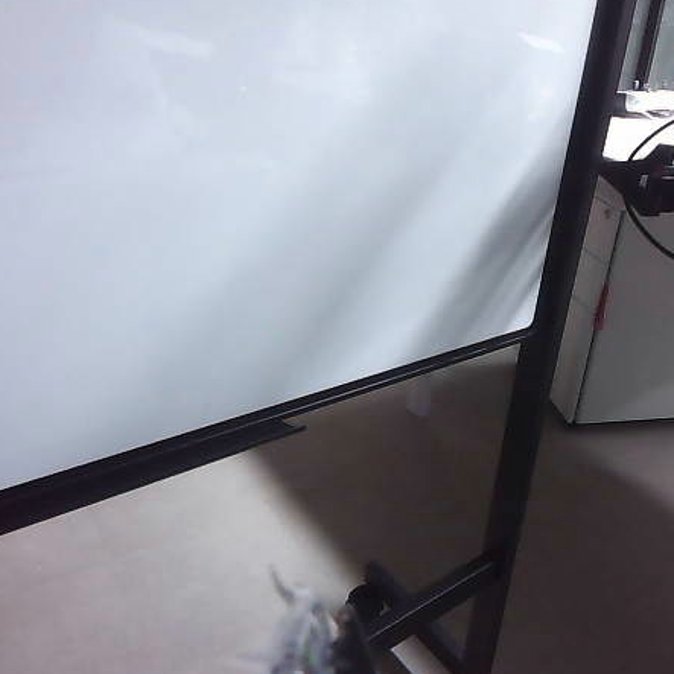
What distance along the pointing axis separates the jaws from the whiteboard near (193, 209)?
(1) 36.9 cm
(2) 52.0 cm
1
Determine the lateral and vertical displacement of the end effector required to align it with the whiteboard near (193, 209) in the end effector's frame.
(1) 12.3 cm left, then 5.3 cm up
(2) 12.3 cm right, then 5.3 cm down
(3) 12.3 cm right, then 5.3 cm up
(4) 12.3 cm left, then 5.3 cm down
4
